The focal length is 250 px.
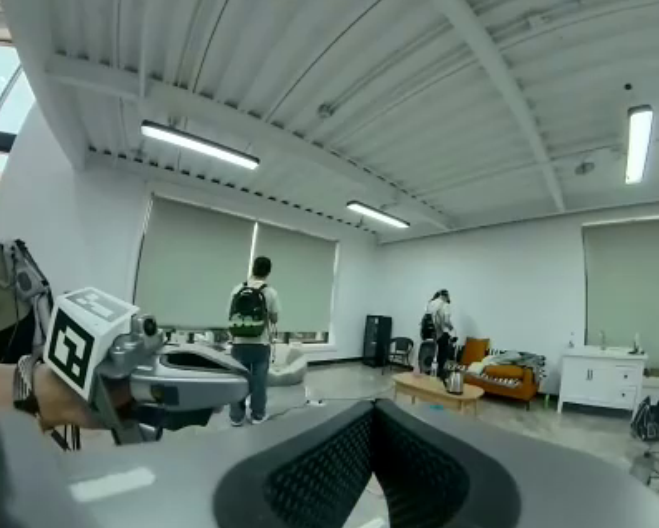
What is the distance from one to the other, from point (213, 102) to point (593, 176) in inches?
166.80

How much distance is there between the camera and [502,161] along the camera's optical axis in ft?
7.573

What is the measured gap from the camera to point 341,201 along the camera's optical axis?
14.186ft

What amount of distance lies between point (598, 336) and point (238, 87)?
5112 millimetres

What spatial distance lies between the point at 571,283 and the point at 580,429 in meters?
2.060

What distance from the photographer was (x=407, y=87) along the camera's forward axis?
1719mm

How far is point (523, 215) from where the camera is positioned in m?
3.100

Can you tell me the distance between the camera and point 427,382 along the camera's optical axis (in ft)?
7.512

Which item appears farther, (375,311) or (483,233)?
(375,311)

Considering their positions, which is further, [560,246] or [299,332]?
[299,332]

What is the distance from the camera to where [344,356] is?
17.409 ft

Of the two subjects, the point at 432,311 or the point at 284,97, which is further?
the point at 432,311

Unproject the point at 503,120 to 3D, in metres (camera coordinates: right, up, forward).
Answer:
(1.490, 1.332, 1.752)

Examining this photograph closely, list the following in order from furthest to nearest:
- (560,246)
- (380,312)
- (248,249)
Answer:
1. (380,312)
2. (248,249)
3. (560,246)

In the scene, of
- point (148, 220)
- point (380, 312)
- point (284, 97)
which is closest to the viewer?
point (284, 97)

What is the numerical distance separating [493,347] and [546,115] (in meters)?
3.366

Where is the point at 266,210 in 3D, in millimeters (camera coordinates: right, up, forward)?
(-1151, 977, 4581)

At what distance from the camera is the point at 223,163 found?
11.124 feet

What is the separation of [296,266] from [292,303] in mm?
714

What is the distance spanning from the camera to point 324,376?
4090 mm

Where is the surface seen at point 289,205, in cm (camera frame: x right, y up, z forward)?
(-75.4, 109.9, 471.9)

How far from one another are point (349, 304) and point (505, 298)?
3167mm

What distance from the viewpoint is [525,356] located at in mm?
2680
